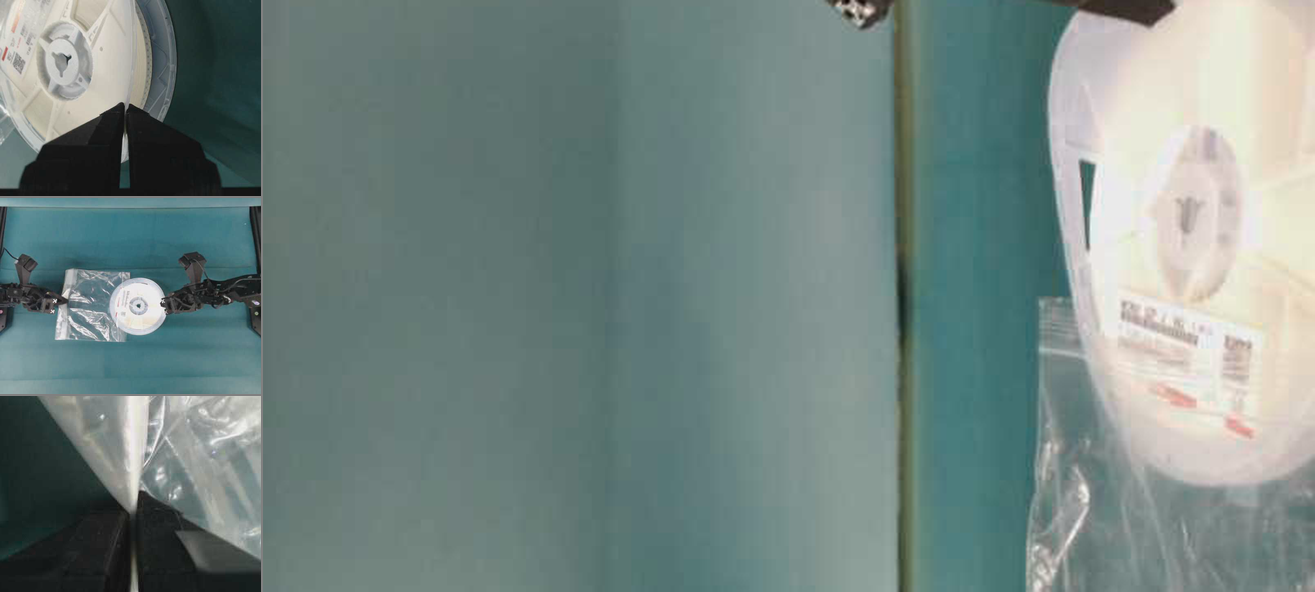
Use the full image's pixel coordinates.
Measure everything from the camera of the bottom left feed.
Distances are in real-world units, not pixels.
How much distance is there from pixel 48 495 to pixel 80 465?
28 mm

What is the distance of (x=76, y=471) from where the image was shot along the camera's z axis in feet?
0.508

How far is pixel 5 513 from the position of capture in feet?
0.404

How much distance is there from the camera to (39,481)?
12.7cm

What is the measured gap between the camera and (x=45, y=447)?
12.8 cm

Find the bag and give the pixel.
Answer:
(242,411)

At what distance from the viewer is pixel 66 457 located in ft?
0.499

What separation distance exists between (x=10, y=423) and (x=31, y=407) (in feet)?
0.042

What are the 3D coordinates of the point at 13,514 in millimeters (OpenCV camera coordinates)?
(-27, 5, 124)

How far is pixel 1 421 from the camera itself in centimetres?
12.1

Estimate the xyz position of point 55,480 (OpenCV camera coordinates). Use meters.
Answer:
(-0.018, -0.003, 0.129)

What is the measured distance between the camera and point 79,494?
0.155 metres

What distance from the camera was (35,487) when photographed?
4.99 inches
